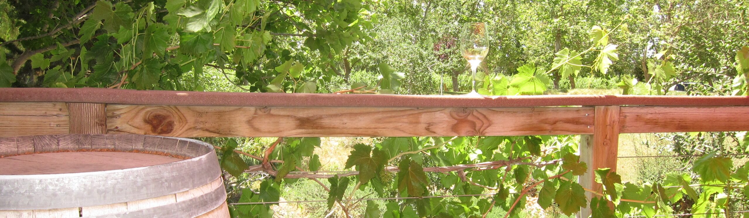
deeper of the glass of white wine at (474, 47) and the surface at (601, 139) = glass of white wine at (474, 47)
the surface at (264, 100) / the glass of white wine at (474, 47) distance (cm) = 79
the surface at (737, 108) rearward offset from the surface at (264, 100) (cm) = 24
